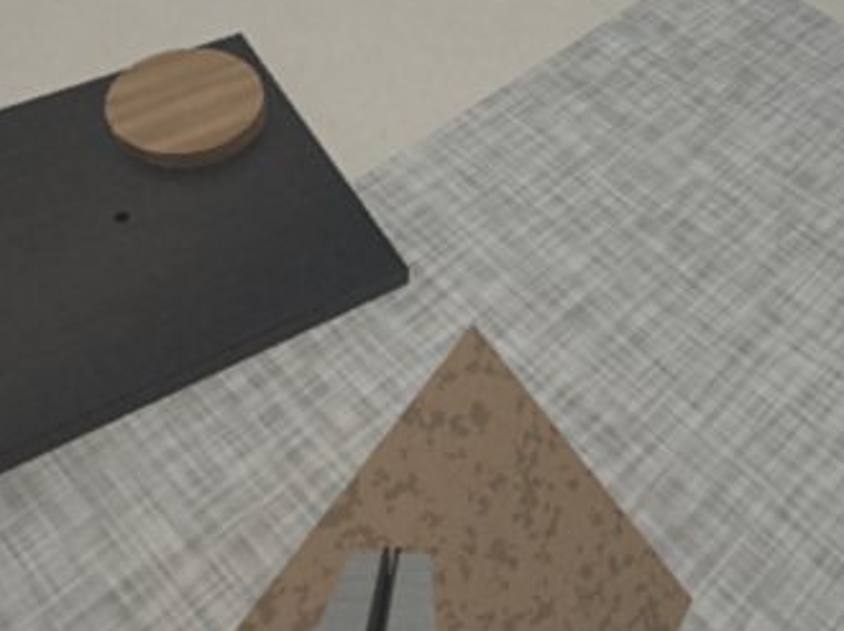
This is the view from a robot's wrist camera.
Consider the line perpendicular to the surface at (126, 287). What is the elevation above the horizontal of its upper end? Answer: Roughly 90°.
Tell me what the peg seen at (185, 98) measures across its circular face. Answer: Roughly 0.053 m.
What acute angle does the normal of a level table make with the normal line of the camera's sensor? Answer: Roughly 33°.
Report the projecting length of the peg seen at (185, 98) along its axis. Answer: Roughly 0.007 m.
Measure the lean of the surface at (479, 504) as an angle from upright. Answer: Roughly 46°.
